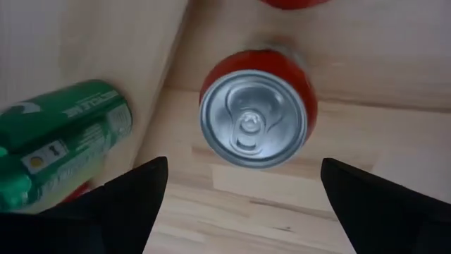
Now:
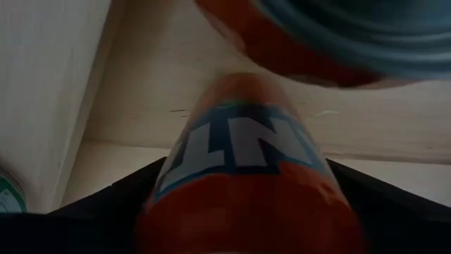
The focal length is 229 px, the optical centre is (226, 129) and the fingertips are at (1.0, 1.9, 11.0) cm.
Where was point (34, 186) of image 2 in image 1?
[137, 105]
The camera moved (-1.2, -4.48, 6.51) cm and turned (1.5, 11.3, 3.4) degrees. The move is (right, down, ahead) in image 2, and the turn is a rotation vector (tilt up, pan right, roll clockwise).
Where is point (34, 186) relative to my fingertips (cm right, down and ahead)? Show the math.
Match in image 1: (137, 105)
Lens distortion: small
Without the rotation = (137, 105) rotated by (-1.5, -11.3, -3.4) degrees = (79, 116)
Shift in y = 116 - 186 = -70 px
Pixels from centre = 116 - 129 = -13 px
Depth = (focal length * move down - pixels from centre * move ahead) / shift = (229 * (-4.48) - (-13) * 6.51) / (-70) = (-1025.92 - (-84.63)) / (-70) = -941.29 / (-70) = 13.4 cm
Right of the camera ~ -11.4 cm
Down from the camera ~ 3.4 cm
From the fingertips = (right, down, depth) - fingertips = (-11.4, 3.4, 13.4) - (1.0, 1.9, 11.0) = (-12.4, 1.5, 2.4) cm
Between the fingers? no
